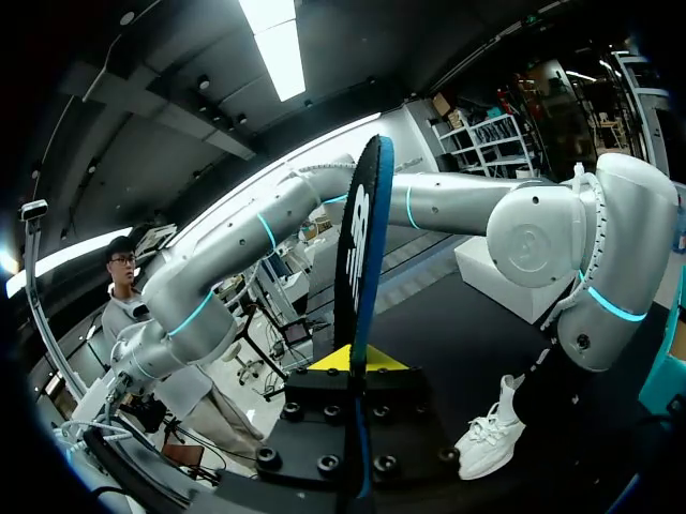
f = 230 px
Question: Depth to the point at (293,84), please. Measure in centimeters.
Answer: 156.8cm

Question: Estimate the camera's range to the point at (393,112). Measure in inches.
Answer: 165.8in

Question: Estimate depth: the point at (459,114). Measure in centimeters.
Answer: 306.0cm

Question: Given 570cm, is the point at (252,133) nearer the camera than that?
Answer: yep

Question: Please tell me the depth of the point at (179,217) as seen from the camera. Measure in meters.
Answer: 4.041m

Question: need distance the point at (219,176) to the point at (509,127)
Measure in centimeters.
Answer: 555.4cm

